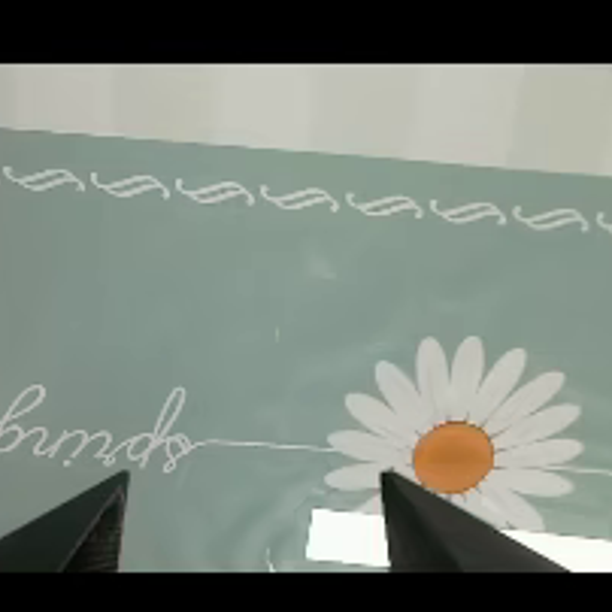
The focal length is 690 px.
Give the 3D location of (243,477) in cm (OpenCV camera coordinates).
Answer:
(-3.0, 8.4, 33.3)

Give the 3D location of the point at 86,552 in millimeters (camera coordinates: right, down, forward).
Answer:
(-49, 56, 150)

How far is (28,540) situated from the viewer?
0.137m

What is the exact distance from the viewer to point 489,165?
0.301 meters

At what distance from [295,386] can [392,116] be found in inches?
4.88

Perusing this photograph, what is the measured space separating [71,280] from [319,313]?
0.111 metres

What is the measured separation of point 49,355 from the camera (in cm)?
31.0

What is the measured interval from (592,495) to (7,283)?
0.968 ft

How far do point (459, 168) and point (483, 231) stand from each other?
0.097 ft

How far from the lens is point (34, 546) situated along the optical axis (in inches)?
5.27

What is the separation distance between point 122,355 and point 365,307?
0.112 metres

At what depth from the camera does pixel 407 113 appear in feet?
0.962

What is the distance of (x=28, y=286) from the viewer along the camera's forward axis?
30.0cm

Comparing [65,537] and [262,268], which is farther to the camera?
[262,268]

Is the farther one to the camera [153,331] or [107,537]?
[153,331]

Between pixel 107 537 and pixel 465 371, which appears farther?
pixel 465 371

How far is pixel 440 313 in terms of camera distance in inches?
12.48

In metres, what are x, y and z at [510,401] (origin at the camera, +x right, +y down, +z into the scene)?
(0.095, 0.045, 0.331)

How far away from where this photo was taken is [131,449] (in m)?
0.325

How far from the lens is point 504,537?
0.489ft
